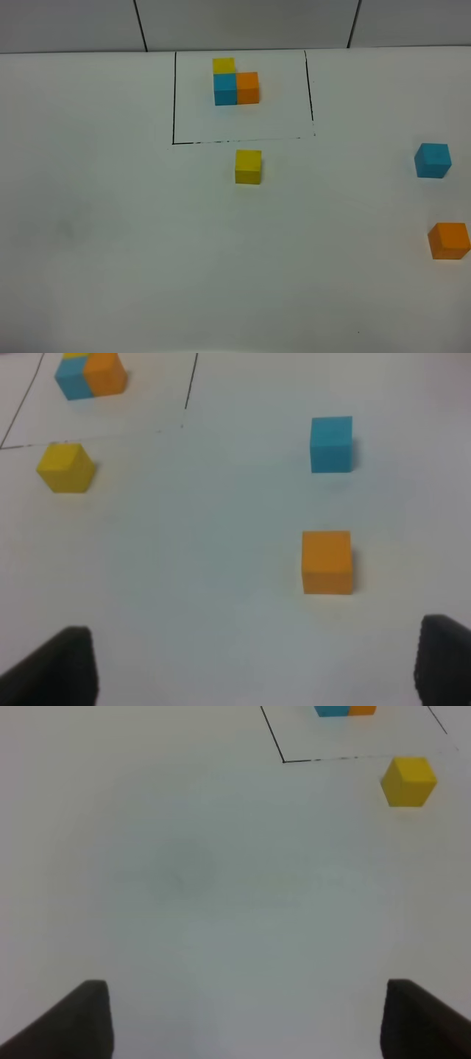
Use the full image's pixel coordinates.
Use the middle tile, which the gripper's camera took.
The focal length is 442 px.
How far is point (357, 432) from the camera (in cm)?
49.5
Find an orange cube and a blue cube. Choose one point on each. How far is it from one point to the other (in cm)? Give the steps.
Orange cube: at (327, 562), depth ≈ 35.9 cm
Blue cube: at (331, 442), depth ≈ 43.4 cm
Gap across the image ≈ 11.4 cm
Depth gap = 43.4 - 35.9 = 7.5 cm
Distance = sqrt(gap across the image^2 + depth gap^2) = sqrt(11.4^2 + 7.5^2) = 13.6 cm
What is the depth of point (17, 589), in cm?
44.2
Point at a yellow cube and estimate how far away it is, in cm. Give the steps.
Location: (67, 466)
Opposite edges: (65, 443), (65, 493)
Span in the image = 493 - 443 = 50 px
Real span ≈ 5.5 cm
Distance from the camera = focal length * real span / span in the image = 442 * 5.5 / 50 = 48.6 cm
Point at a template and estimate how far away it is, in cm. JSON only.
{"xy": [89, 375], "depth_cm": 59.5}
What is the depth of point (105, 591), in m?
0.42
